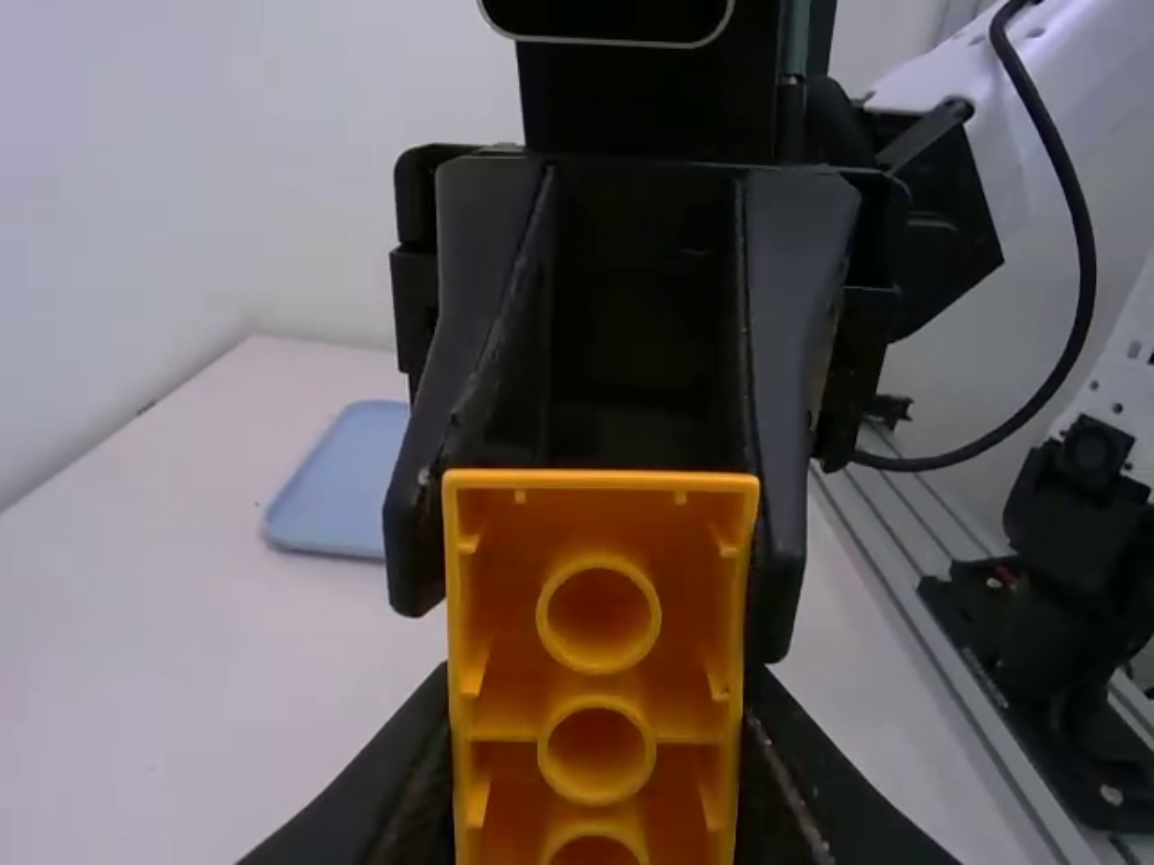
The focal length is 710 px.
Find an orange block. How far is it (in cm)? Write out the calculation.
Location: (595, 586)
Edges: (449, 667), (741, 667)
Span in the image = 741 - 449 = 292 px
Physical span: about 3.1 cm
Distance from the camera = focal length * physical span / span in the image = 710 * 3.1 / 292 = 7.5 cm
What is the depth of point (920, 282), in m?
0.218
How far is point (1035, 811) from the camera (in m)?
0.389
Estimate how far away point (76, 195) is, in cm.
56.9
